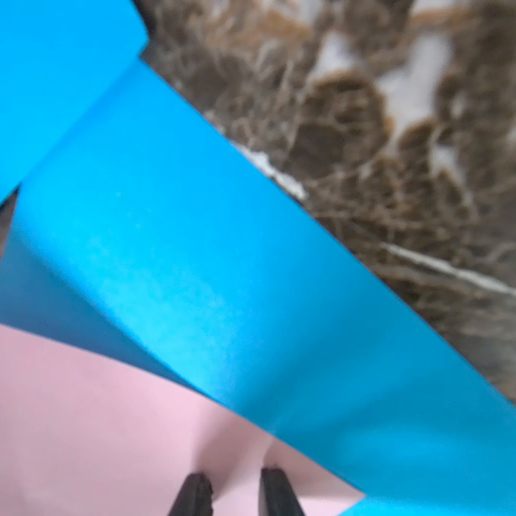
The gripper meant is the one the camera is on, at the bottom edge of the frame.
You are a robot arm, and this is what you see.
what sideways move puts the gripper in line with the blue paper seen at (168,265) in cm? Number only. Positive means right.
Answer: -1.4
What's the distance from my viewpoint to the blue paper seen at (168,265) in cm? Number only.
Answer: 7.1
